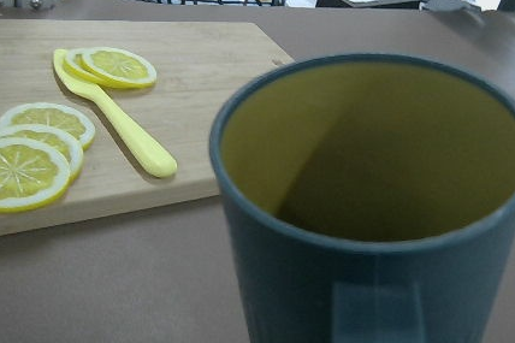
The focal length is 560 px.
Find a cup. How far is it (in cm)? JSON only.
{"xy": [344, 153], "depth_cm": 17.8}
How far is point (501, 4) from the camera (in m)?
1.140
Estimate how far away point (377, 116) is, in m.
0.171
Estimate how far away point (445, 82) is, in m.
0.158
